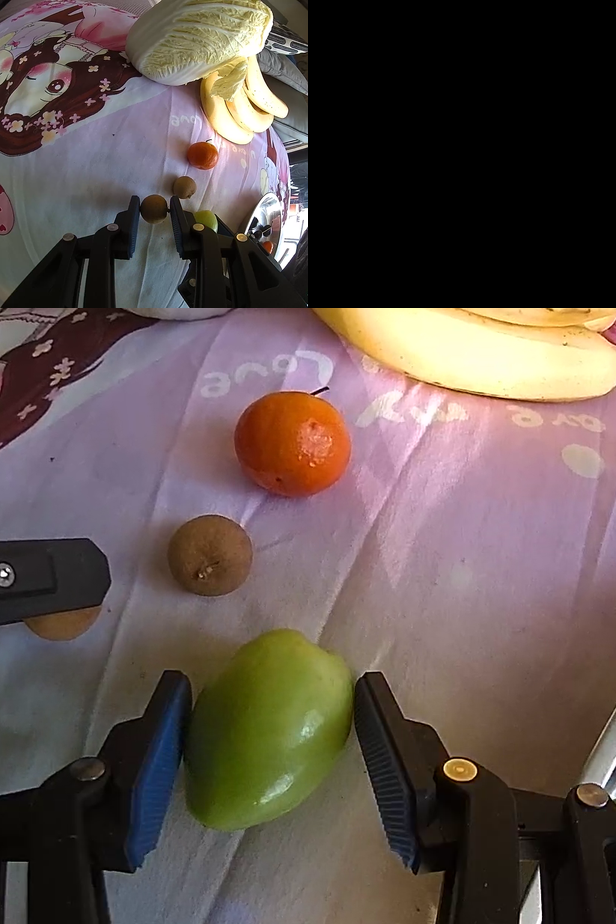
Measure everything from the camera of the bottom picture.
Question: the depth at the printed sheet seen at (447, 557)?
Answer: roughly 13.9 centimeters

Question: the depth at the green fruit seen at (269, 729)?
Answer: roughly 9.5 centimeters

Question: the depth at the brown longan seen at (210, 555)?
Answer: roughly 13.3 centimeters

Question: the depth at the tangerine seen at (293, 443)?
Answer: roughly 13.6 centimeters

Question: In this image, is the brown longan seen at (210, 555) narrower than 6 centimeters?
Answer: yes

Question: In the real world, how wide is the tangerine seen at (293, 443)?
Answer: roughly 3.8 centimeters

